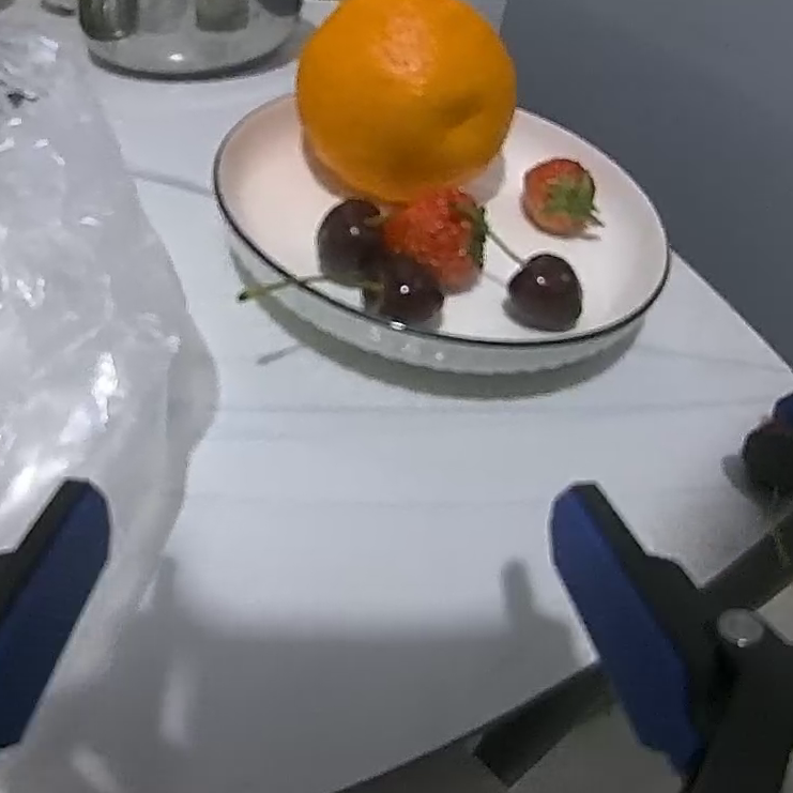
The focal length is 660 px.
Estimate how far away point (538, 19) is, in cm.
53.6
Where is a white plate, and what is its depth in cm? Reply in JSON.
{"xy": [272, 196], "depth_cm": 26.9}
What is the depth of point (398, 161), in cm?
24.5
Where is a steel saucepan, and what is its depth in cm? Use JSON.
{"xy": [165, 8], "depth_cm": 34.1}
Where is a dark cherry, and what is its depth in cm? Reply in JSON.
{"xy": [545, 298], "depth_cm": 21.6}
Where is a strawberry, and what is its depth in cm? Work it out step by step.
Position in the image: (557, 186)
Opposite edges: (554, 158), (564, 236)
Span in pixels = √((564 - 554)² + (236 - 158)²) = 79 px
Actual span ≈ 3.3 cm
Distance from the camera = focal length · actual span / span in pixels = 660 · 3.3 / 79 = 27.6 cm
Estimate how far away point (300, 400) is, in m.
0.209
